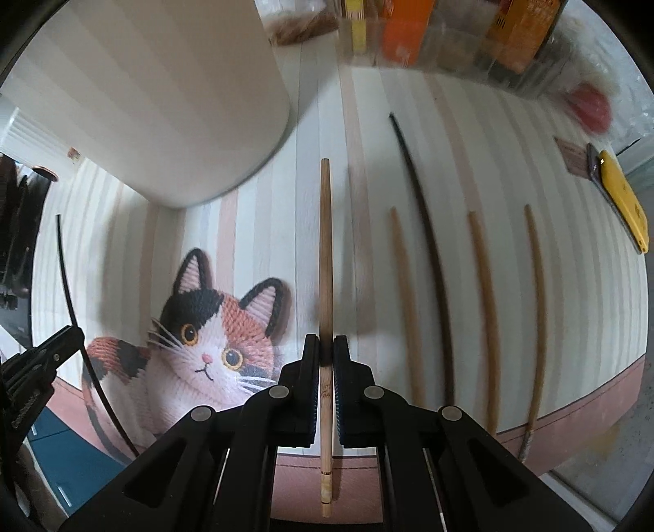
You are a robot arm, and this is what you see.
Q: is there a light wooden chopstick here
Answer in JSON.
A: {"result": true}
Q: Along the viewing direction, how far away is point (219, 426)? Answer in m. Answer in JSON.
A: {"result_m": 0.063}
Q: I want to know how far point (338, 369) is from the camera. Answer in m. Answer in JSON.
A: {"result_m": 0.095}
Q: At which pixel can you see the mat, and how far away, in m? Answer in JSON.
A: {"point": [285, 228], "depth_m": 0.172}
